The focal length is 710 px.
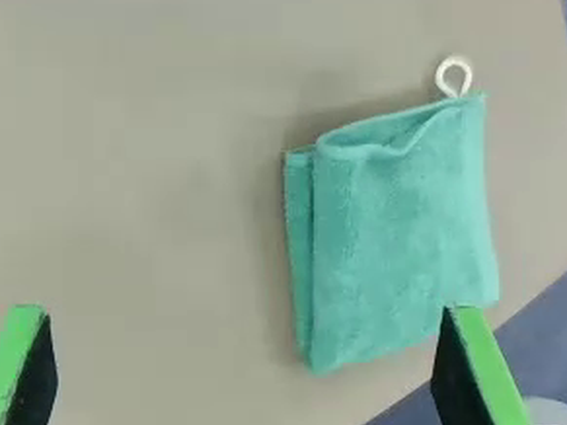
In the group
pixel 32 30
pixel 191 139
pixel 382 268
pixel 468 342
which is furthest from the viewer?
pixel 382 268

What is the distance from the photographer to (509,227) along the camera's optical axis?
58.7cm

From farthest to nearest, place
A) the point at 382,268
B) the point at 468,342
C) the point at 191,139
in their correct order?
the point at 382,268 → the point at 191,139 → the point at 468,342

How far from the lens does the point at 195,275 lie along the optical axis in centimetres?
46.0

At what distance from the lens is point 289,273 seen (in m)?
0.493

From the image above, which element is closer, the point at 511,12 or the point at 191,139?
the point at 191,139

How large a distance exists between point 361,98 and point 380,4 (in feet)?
0.220

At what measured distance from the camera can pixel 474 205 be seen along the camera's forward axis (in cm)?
53.4

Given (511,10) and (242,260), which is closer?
(242,260)

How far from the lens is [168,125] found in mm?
427

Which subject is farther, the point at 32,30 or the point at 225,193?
the point at 225,193

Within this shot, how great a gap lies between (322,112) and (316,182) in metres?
0.058

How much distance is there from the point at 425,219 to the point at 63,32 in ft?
0.935

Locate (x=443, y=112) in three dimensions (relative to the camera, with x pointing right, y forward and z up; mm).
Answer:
(115, 496, 70)

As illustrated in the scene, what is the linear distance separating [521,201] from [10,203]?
41.1 cm

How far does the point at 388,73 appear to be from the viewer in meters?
0.491

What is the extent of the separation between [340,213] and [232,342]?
0.121 m

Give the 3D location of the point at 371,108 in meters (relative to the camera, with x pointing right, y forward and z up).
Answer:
(0.062, 0.491, 0.072)

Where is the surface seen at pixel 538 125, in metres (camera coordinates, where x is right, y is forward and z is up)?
(0.219, 0.576, 0.070)

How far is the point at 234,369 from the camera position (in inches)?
19.39

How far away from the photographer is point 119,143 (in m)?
0.415

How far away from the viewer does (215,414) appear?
496 mm

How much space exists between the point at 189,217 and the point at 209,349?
0.097 m
